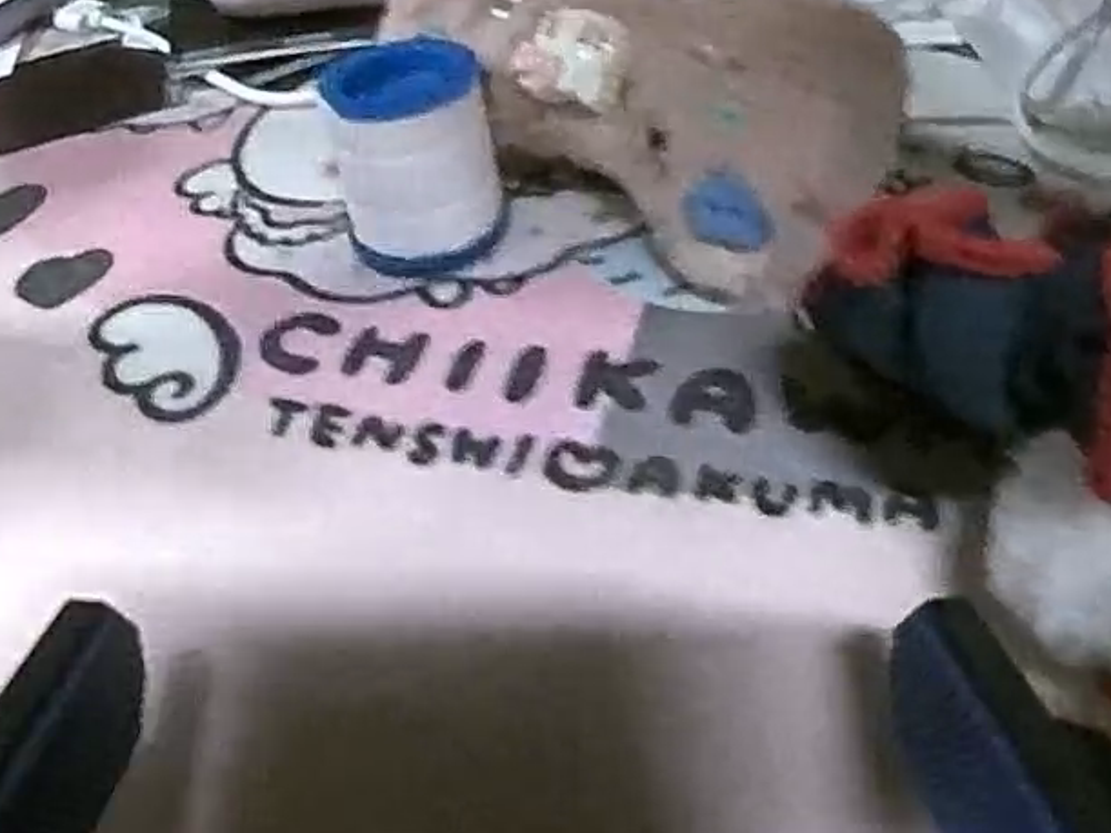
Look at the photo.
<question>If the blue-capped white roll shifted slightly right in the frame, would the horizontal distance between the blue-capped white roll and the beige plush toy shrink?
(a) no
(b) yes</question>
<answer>b</answer>
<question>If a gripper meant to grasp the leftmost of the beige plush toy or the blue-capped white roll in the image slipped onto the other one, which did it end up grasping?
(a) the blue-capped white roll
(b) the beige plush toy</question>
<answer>b</answer>
